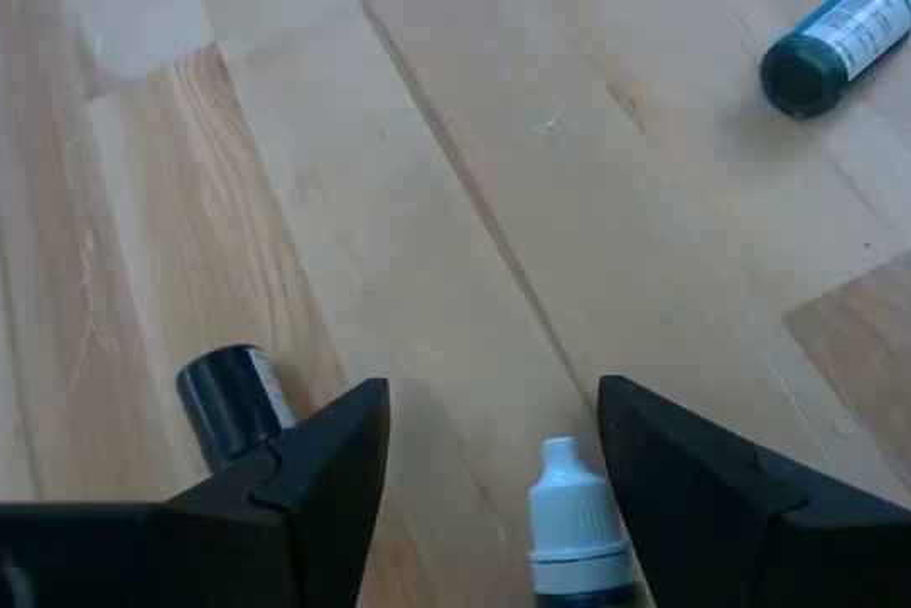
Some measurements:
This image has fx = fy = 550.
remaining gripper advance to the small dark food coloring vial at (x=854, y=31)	0.028 m.
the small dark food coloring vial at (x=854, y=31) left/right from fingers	Right by 0.073 m.
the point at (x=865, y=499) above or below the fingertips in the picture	Below.
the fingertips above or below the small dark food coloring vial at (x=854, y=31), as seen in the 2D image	Below.
